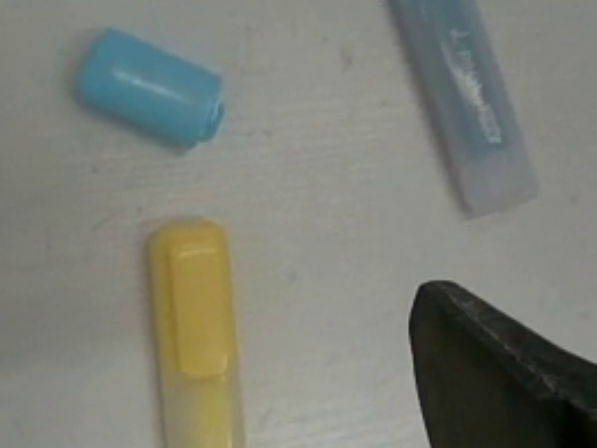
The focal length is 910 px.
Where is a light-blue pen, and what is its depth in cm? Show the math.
Pixel: (453, 60)
Opposite edges: (417, 69), (490, 43)
Apparent span = √((490 − 417)² + (69 − 43)²) = 77 px
Actual span ≈ 2.4 cm
Distance = focal length × actual span ÷ apparent span = 910 × 2.4 ÷ 77 = 28.4 cm
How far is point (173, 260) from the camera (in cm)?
26.6
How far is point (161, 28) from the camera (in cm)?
28.4
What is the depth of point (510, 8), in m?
0.30
